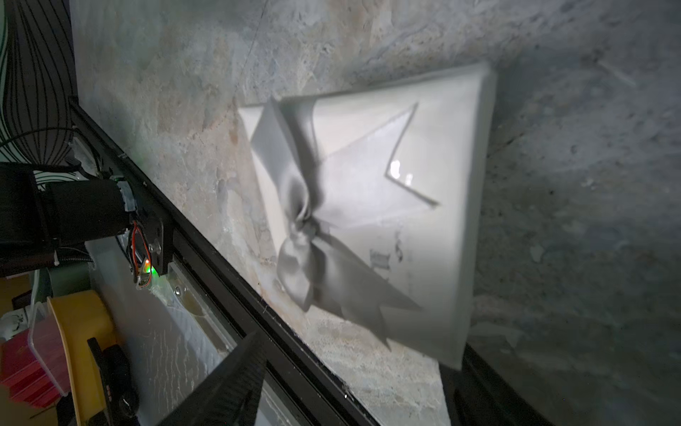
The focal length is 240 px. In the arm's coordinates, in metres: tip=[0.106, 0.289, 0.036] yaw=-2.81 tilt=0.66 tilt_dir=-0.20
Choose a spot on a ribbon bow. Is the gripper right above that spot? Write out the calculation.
Ribbon bow: pixel (346, 194)
Going straight down, the gripper lands at: (382, 311)
Gap right in the picture ≈ 0.011 m (measured parallel to the ground, though from here the point appears left of the landing spot)
Gap up in the picture ≈ 0.059 m
Picture right, in the arm's axes = (cos(yaw), sin(yaw)) = (cos(-2.81), sin(-2.81)) = (-0.946, -0.326)
Picture up, in the arm's axes = (-sin(yaw), cos(yaw)) = (0.326, -0.946)
Move = gap right × picture right + gap up × picture up = 0.011 × (-0.946, -0.326) + 0.059 × (0.326, -0.946) = (0.009, -0.059) m
New position = tip + move = (0.106, 0.289) + (0.009, -0.059) = (0.115, 0.230) m
Distance to move = √(0.009² + (-0.059)²) = 0.060 m
Lined up (within 0.02 m)? 0.060 ≥ 0.02, so no
